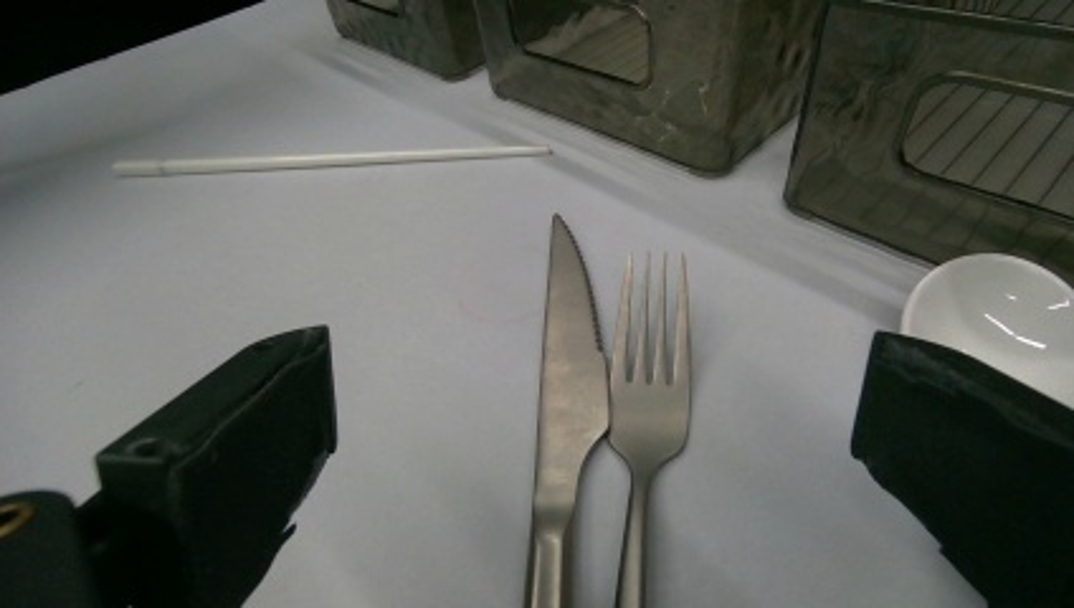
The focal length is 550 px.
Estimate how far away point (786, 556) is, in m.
0.127
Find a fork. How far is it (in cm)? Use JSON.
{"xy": [649, 393], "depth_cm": 16.0}
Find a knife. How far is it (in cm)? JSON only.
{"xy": [571, 424], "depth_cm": 15.7}
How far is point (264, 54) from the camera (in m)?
0.398
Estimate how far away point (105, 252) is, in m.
0.256
